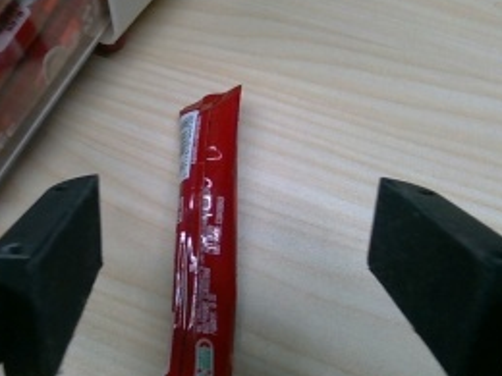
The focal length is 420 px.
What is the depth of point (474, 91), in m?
0.183
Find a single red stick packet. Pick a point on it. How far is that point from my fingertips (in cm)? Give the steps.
Where the fingertips would meet: at (227, 195), depth ~ 11.2 cm
Single red stick packet: at (205, 249), depth ~ 13.2 cm
Forward = object depth - fingertip depth = 13.2 - 11.2 = 2.0 cm
Right of the fingertips ~ -0.5 cm
Down from the fingertips ~ 1.8 cm
Total distance = sqrt(forward**2 + right**2 + down**2) = sqrt(2.0**2 + (-0.5)**2 + 1.8**2) = 2.7 cm
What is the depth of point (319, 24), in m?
0.203
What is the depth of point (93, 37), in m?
0.159
